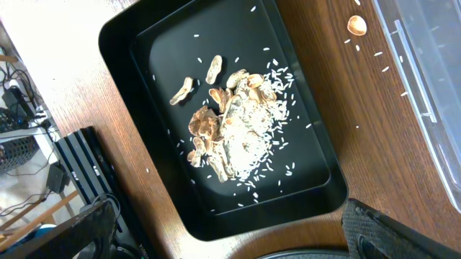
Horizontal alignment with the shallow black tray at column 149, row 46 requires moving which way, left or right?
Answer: Left, I think.
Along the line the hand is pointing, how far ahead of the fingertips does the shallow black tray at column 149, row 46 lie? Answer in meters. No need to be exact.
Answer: 0.22m along the approach axis.
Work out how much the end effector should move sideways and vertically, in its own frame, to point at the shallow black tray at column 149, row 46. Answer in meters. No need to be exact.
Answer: Shift 0.10m left and 0.04m up.
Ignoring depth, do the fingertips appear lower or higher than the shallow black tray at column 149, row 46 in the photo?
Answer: In the photo, the fingertips appear lower than the shallow black tray at column 149, row 46.
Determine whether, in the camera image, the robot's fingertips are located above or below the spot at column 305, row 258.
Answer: The robot's fingertips appear above the spot at column 305, row 258 in the camera image.
